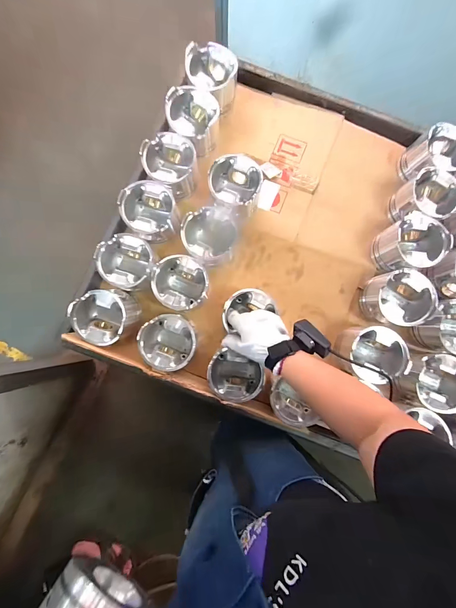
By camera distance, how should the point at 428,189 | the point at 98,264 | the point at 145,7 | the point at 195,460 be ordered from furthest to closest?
the point at 195,460
the point at 145,7
the point at 428,189
the point at 98,264

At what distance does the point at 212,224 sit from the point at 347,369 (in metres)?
0.411

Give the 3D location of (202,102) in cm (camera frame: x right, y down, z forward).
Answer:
(-5.5, -43.5, 60.6)

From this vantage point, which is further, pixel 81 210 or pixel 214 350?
pixel 81 210

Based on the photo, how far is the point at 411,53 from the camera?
1.183 m

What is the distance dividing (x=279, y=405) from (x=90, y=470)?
1.236 m

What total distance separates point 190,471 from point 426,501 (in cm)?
138.8

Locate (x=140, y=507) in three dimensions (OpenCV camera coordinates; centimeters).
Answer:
(-41.5, 96.9, 133.9)

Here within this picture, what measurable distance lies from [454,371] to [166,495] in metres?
1.376

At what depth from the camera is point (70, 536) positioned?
4.097 feet

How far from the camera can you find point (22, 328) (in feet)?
4.145

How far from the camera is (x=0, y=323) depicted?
4.165 feet

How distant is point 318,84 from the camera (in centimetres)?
123.3

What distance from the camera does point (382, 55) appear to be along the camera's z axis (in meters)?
1.175

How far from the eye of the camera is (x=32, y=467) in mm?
1220

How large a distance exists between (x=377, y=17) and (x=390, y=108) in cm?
39.2

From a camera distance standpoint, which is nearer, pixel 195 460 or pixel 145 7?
pixel 145 7

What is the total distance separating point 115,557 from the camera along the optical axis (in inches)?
44.05

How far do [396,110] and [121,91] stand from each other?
1292 millimetres

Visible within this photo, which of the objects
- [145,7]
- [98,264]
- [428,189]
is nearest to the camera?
[98,264]

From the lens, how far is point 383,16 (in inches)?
41.81

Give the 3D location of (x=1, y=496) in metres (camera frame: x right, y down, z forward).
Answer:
(-0.849, 0.721, 1.052)

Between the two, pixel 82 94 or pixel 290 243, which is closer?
pixel 290 243
